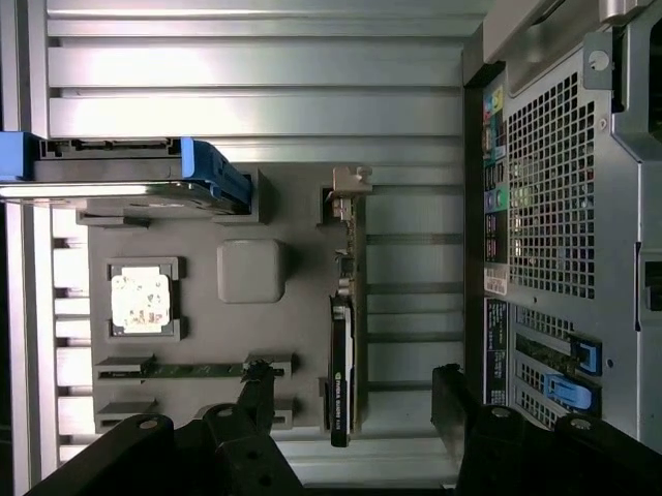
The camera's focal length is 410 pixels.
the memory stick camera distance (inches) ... 12.4
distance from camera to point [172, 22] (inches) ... 12.6
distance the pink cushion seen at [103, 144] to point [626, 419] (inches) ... not in view
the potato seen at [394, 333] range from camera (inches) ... potato not visible
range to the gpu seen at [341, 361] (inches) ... 9.8
